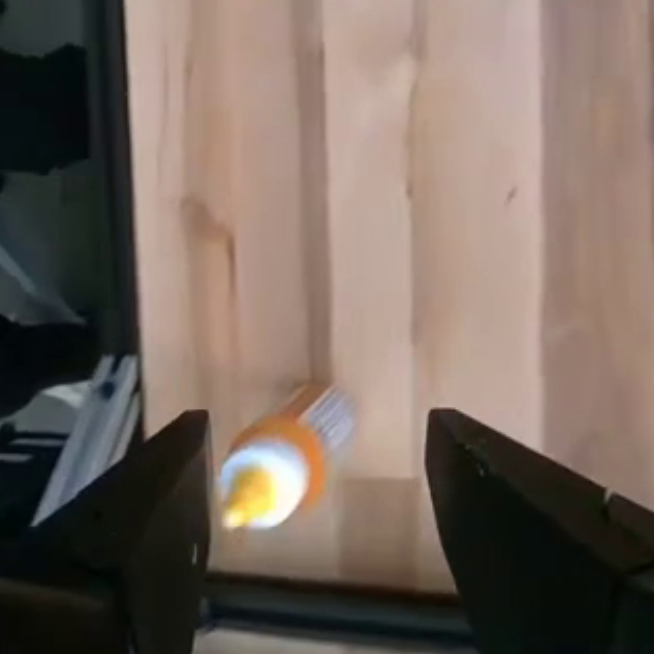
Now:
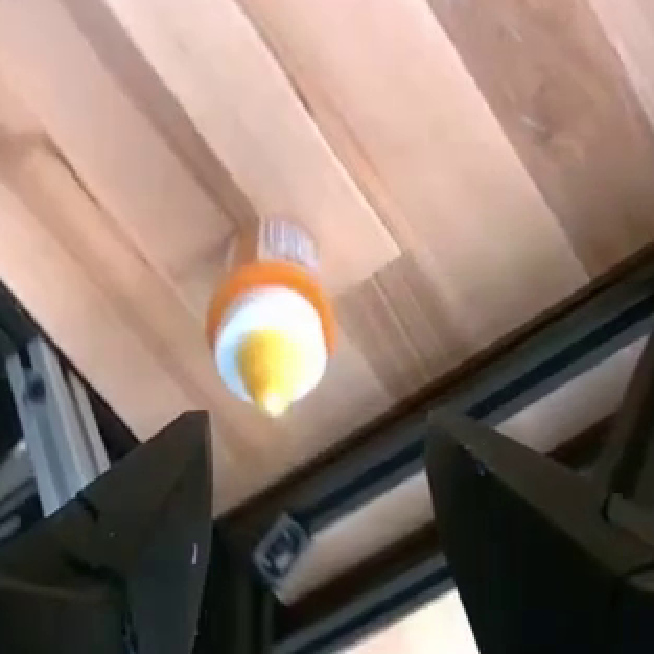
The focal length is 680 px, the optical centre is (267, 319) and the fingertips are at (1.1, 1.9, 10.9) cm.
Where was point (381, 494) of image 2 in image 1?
[279, 636]
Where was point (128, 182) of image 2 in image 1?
[262, 300]
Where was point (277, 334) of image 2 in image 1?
[271, 479]
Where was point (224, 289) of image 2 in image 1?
[264, 421]
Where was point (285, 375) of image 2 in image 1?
[255, 507]
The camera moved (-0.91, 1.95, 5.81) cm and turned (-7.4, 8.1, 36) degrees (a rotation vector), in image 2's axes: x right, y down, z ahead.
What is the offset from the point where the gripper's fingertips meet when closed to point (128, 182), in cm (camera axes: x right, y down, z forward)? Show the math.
Match in image 1: (262, 300)
Lens distortion: small
With the camera's turn undone = (262, 300) rotated by (7.4, -8.1, -36) degrees = (133, 253)
Parallax in y = 253 - 182 = 71 px
Pixels from centre = 253 - 319 = -66 px
Depth = (focal length * move down - pixels from centre * move ahead) / parallax = (680 * 1.95 - (-66) * 5.81) / 71 = (1326 - (-383.46)) / 71 = 1709.46 / 71 = 24.1 cm
Right of the camera = (x - centre x) * depth / focal length = (128 - 267) * 24.1 / 680 = -4.9 cm
Down from the camera = (y - centre y) * depth / focal length = (182 - 319) * 24.1 / 680 = -4.9 cm
From the fingertips = (right, down, depth) - fingertips = (-4.9, -4.9, 24.1) - (1.1, 1.9, 10.9) = (-6.0, -6.8, 13.2) cm
If I closed now, would that point be between the fingertips? no
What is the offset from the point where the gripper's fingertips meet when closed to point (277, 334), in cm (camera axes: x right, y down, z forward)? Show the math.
Match in image 1: (271, 479)
Lens distortion: small
With the camera's turn undone = (271, 479) rotated by (7.4, -8.1, -36) degrees = (247, 391)
Parallax in y = 391 - 334 = 57 px
Pixels from centre = 391 - 319 = 72 px
Depth = (focal length * move down - pixels from centre * move ahead) / parallax = (680 * 1.95 - 72 * 5.81) / 57 = (1326 - 418.32) / 57 = 907.68 / 57 = 15.9 cm
Right of the camera = (x - centre x) * depth / focal length = (277 - 267) * 15.9 / 680 = 0.2 cm
Down from the camera = (y - centre y) * depth / focal length = (334 - 319) * 15.9 / 680 = 0.4 cm
From the fingertips = (right, down, depth) - fingertips = (0.2, 0.4, 15.9) - (1.1, 1.9, 10.9) = (-0.9, -1.5, 5.0) cm
If I closed now, would that point be between the fingertips? no
